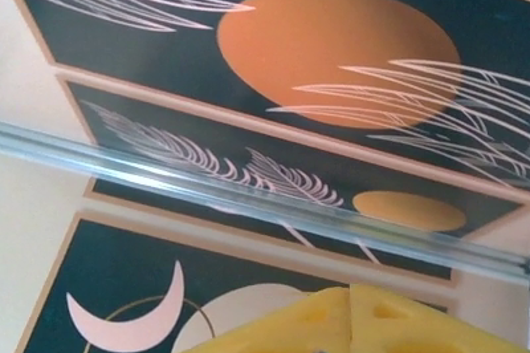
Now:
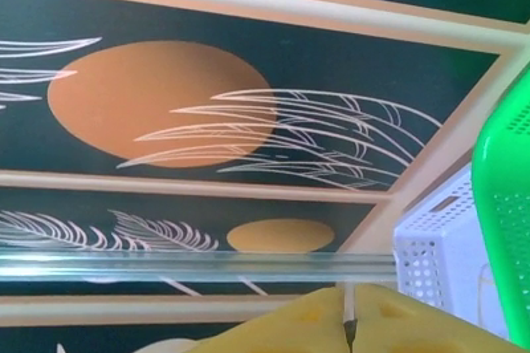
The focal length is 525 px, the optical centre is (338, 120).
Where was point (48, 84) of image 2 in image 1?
[222, 15]
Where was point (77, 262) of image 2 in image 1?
[205, 187]
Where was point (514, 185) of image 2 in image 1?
out of view
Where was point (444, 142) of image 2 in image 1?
out of view
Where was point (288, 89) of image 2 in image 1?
[480, 69]
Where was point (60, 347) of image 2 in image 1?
[178, 263]
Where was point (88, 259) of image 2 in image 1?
[215, 186]
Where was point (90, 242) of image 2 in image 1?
[221, 171]
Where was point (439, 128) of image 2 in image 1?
out of view
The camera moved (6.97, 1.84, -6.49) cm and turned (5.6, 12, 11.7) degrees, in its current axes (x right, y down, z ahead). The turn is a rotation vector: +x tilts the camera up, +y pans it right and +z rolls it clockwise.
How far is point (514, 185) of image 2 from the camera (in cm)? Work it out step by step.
Match in image 1: out of view, so can't triangulate
Depth by eye: about 55.9 cm
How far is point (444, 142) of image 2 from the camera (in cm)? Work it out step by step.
Match in image 1: out of view, so can't triangulate
Depth by eye: about 65.5 cm
